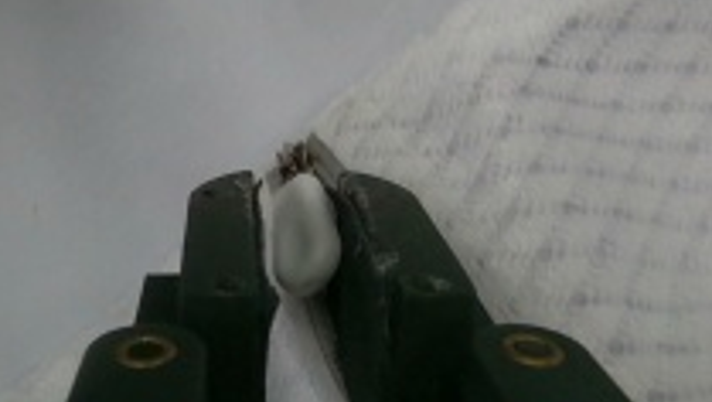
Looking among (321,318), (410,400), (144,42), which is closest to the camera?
(410,400)

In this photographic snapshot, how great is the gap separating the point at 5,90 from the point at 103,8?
0.090 ft

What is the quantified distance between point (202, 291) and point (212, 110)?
7.2 centimetres

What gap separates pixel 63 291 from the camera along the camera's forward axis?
12.8 centimetres

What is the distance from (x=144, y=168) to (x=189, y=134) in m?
0.010

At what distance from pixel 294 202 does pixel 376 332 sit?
0.083 feet

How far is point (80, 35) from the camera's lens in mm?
151

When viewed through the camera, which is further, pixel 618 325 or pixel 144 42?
pixel 144 42

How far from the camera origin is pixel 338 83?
0.440 feet

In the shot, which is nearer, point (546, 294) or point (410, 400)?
point (410, 400)

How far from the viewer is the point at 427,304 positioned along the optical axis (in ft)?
0.235

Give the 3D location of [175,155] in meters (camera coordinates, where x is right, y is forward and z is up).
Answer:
(-0.034, 0.134, 0.009)

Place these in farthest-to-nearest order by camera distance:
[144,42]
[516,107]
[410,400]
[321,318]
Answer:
[144,42], [516,107], [321,318], [410,400]

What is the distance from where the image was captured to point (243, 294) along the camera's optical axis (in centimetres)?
7.1

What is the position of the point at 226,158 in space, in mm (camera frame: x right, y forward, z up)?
(-24, 132, 8)

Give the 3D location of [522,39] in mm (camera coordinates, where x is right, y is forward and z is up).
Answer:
(27, 126, 26)

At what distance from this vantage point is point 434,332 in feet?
0.238

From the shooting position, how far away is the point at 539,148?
0.388ft

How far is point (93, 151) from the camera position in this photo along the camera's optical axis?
0.453ft

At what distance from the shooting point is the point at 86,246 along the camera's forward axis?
0.427ft
